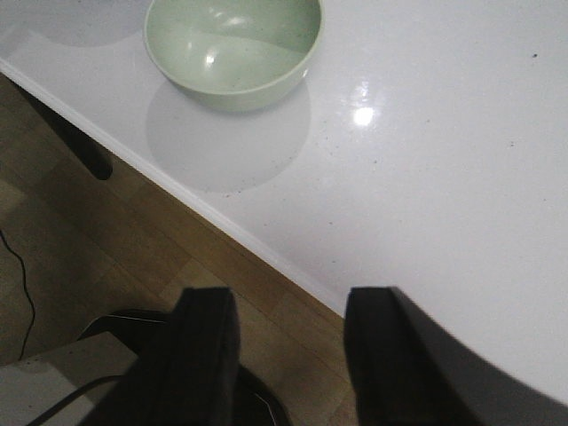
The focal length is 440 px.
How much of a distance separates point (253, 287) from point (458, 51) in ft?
2.692

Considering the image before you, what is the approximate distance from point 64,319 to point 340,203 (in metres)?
1.009

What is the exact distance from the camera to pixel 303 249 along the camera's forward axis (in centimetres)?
31.4

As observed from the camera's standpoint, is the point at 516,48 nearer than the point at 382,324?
No

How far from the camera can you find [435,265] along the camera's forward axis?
30.5 centimetres

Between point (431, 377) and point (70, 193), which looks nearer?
point (431, 377)

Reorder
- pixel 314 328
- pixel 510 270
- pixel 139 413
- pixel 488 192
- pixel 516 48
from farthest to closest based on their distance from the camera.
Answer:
1. pixel 314 328
2. pixel 516 48
3. pixel 488 192
4. pixel 510 270
5. pixel 139 413

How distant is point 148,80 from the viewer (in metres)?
0.379

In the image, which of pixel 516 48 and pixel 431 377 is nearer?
pixel 431 377

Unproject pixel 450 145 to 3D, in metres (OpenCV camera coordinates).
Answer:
(0.131, -0.045, 0.340)

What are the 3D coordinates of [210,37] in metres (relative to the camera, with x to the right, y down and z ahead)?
(-0.059, -0.137, 0.366)

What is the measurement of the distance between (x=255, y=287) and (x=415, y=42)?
809 mm

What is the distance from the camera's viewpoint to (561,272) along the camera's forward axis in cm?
29.8

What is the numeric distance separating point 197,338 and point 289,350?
0.991 metres

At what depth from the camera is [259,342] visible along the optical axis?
3.408ft

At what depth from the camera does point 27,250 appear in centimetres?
117.4

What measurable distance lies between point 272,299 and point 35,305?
60.1 cm

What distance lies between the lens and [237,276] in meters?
1.102

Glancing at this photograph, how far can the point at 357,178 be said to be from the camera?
333mm

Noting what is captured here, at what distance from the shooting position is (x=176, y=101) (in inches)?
14.52

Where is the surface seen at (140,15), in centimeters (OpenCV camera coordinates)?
(-13.0, -17.3, 40.8)

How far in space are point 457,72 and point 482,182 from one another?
0.330 feet

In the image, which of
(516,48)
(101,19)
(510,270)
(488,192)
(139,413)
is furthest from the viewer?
(101,19)
